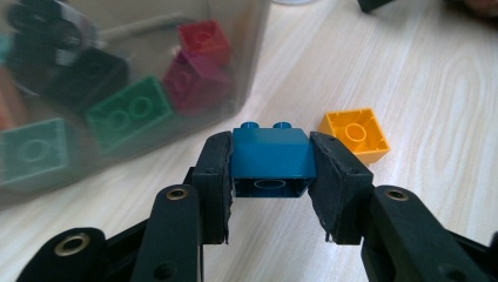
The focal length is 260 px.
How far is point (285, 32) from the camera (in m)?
0.234
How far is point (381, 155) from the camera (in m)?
0.158
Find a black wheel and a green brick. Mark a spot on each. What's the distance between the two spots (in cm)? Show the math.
Black wheel: at (66, 38), depth ≈ 16.0 cm
Green brick: at (39, 145), depth ≈ 14.2 cm
Gap in the image plane ≈ 6.7 cm
Depth gap = 16.0 − 14.2 = 1.8 cm
Straight-line distance = √(gap in the image plane² + depth gap²) = √(6.7² + 1.8²) = 6.9 cm
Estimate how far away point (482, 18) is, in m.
0.254
